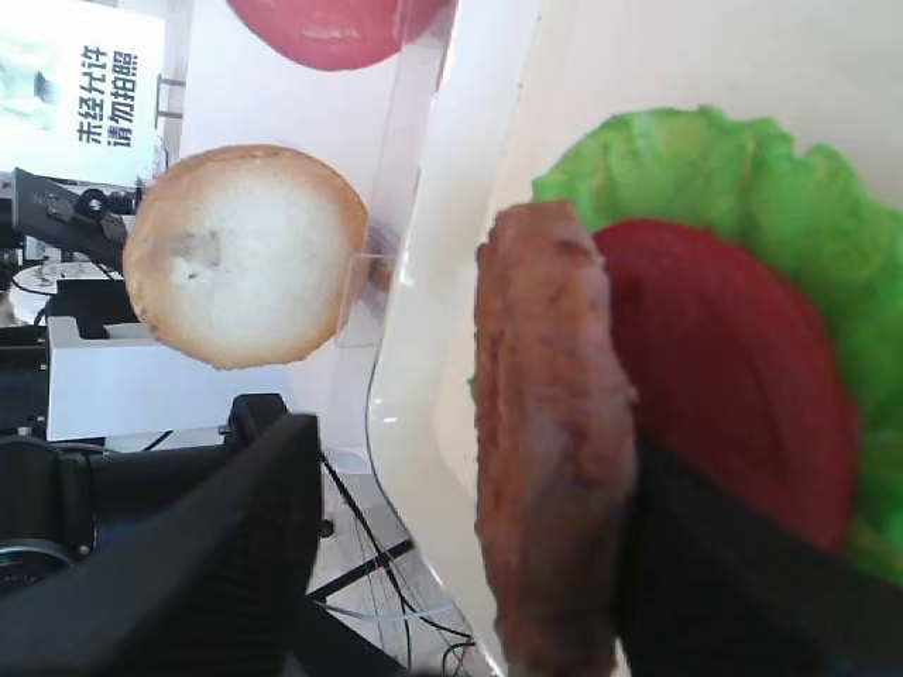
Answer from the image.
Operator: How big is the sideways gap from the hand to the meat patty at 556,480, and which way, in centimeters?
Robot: 1.4 centimeters right
